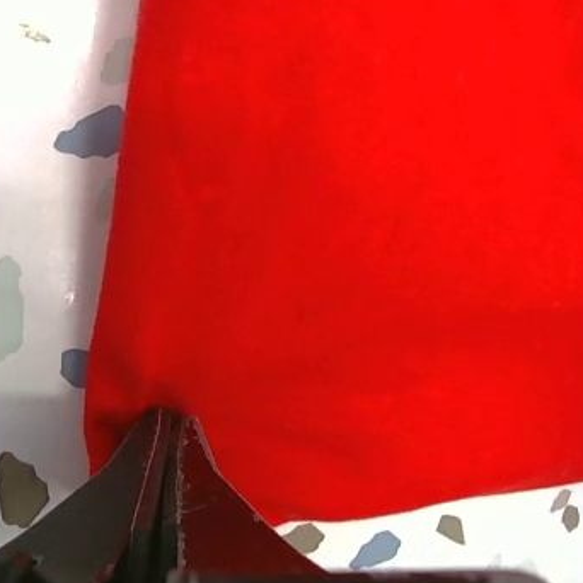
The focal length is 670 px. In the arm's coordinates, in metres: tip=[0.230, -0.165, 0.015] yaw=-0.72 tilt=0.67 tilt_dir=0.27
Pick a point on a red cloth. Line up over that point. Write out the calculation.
Red cloth: at (425, 244)
Spot straight below the gripper: (164, 420)
Gap right in the picture ≈ 0.066 m
Gap up in the picture ≈ 0.037 m
Picture right, in the arm's axes = (cos(yaw), sin(yaw)) = (cos(-0.72), sin(-0.72)) = (0.752, -0.659)
Picture up, in the arm's axes = (-sin(yaw), cos(yaw)) = (0.659, 0.752)
Move = gap right · picture right + gap up · picture up = 0.066 · (0.752, -0.659) + 0.037 · (0.659, 0.752) = (0.074, -0.016) m
Goal = tip + move = (0.230, -0.165) + (0.074, -0.016) = (0.304, -0.181) m
Distance to move = √(0.074² + (-0.016)²) = 0.076 m
Already lined up (within 0.02 m)? 0.076 ≥ 0.02, so no
